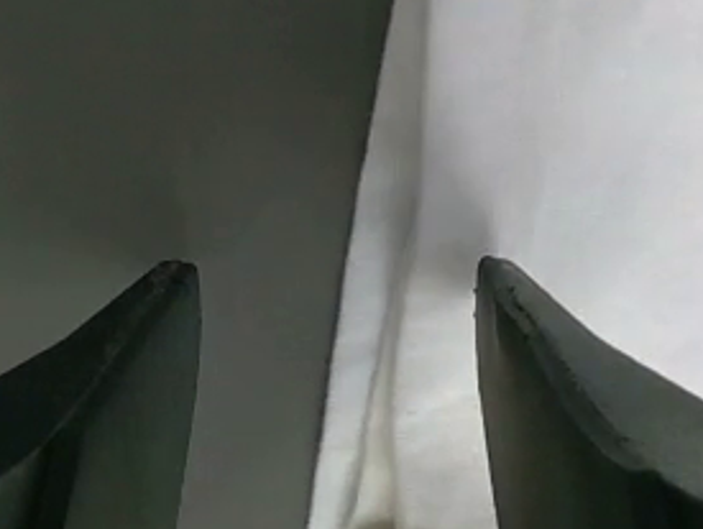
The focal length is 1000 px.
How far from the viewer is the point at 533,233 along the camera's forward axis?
0.535 ft

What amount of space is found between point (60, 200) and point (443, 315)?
0.07 meters

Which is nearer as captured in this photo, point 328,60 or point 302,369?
point 328,60

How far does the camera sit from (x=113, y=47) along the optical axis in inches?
5.39

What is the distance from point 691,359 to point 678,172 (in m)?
0.04

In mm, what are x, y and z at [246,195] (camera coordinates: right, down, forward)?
(-16, -11, 152)

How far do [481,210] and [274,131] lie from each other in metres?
0.04

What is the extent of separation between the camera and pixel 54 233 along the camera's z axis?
5.92 inches

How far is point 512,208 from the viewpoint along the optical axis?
16.0 cm

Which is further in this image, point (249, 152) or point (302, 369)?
point (302, 369)

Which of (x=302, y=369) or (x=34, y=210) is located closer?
(x=34, y=210)

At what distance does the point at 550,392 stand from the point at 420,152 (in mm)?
61

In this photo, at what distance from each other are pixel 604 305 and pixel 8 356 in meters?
0.10

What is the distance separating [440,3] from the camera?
13.9 cm

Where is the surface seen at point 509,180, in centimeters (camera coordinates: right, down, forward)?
(2.5, -1.3, 15.7)

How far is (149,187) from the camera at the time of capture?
0.488ft

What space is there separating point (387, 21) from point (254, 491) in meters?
0.09

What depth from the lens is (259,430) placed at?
0.581 ft

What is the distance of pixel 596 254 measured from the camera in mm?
167

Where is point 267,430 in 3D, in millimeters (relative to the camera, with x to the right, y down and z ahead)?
(-15, 28, 177)

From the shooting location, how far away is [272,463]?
18.2 cm
